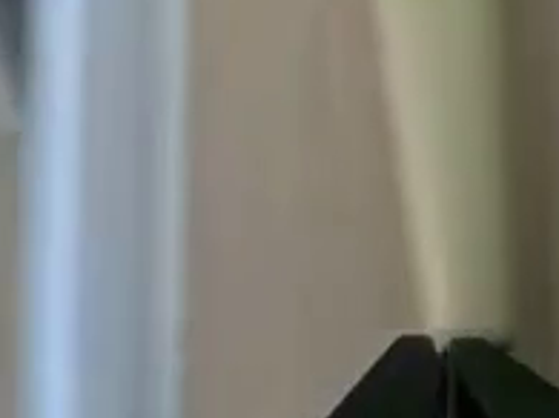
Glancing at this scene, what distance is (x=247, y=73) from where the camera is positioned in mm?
124

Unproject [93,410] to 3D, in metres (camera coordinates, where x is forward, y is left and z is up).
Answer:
(0.123, 0.024, -0.026)

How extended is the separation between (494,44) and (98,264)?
0.06m

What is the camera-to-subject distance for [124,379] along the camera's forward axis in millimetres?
123

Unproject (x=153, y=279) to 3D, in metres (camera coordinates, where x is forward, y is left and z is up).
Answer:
(0.124, 0.016, -0.009)

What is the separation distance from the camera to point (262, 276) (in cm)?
12.3

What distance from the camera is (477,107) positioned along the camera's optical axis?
4.46 inches

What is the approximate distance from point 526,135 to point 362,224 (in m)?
0.02

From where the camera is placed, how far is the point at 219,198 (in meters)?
0.12

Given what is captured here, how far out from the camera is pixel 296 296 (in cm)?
12.2

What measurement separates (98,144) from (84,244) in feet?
0.04

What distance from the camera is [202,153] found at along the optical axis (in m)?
0.12

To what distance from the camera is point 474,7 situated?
11.4 centimetres

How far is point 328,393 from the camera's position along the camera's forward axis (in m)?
0.12

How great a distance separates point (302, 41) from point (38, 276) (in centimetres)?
4.7

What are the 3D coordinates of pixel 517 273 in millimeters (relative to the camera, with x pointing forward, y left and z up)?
(114, -30, -8)
